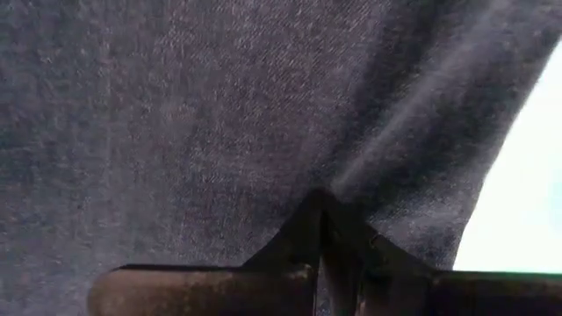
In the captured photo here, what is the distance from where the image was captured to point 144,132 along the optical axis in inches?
3.67

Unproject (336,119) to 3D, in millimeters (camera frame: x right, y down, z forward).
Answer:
(18, -14, 95)

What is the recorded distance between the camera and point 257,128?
9.5 centimetres

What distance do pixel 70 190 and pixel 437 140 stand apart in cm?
12.9

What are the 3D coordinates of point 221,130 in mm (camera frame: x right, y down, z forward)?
(-20, -10, 94)

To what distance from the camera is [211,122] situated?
0.09 m

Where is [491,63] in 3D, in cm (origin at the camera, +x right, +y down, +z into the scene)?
(6.8, -3.2, 9.2)

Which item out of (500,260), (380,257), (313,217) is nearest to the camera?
(380,257)

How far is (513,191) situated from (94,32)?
16.0cm

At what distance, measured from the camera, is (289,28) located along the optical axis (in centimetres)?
8.5

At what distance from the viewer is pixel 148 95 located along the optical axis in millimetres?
89

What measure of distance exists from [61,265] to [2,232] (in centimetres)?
2.2

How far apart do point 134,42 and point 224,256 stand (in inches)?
3.14

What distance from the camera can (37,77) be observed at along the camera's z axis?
0.09 meters

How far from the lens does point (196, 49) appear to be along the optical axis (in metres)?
0.09

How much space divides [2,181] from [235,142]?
0.260 feet

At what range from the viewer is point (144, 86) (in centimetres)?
8.8

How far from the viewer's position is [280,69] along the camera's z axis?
89 mm

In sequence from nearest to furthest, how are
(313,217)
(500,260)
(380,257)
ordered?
(380,257) → (313,217) → (500,260)

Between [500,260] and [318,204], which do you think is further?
[500,260]

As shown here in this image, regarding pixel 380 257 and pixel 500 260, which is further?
pixel 500 260

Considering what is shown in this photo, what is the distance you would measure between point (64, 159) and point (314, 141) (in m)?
0.08
